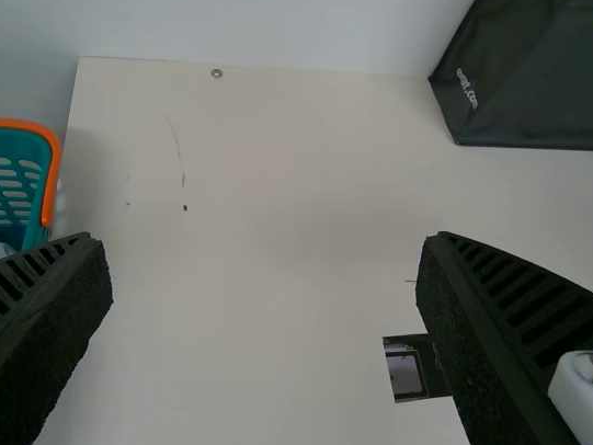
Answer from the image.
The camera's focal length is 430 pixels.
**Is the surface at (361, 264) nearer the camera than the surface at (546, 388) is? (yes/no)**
no

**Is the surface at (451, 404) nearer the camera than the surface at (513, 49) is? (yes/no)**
yes

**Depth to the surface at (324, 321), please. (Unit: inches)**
16.5 inches

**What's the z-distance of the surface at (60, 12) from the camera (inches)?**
18.4 inches

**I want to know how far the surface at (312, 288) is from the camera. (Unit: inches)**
17.0 inches

